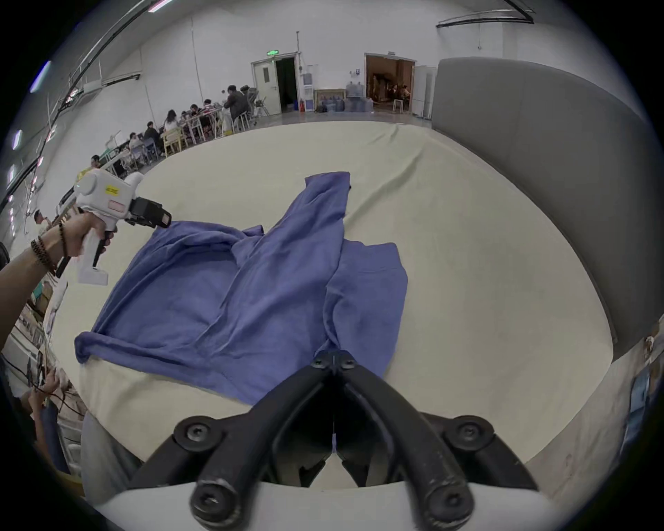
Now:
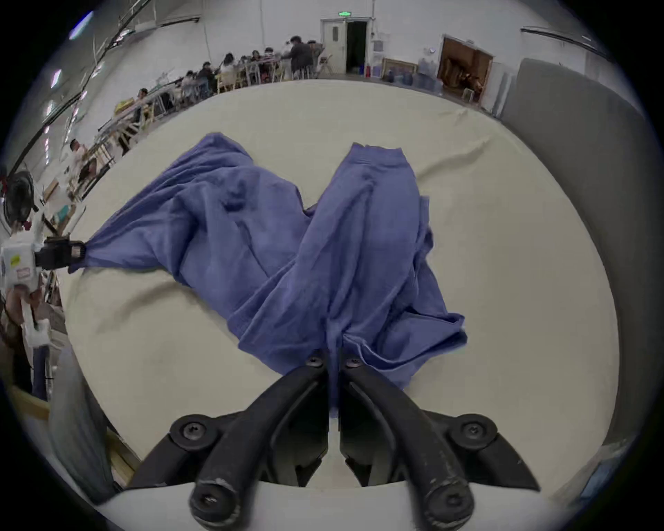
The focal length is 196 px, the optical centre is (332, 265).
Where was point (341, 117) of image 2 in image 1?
[292, 164]
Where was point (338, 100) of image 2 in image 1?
[285, 146]
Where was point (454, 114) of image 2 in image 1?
[387, 134]
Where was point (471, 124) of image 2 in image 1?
[403, 139]
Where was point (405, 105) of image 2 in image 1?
[343, 137]
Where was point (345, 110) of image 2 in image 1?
[294, 156]
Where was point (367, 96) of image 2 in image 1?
[309, 136]
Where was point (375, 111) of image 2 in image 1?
[319, 151]
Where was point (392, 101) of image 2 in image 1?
[331, 136]
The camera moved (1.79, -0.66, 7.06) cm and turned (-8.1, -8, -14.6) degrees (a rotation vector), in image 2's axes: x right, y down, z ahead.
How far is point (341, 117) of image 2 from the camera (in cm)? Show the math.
Match in image 1: (292, 164)
Lens distortion: too large to triangulate
Estimated depth ≈ 36.8 cm
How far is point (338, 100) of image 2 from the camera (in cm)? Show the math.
Match in image 1: (285, 146)
Lens distortion: too large to triangulate
Estimated depth ≈ 45.8 cm
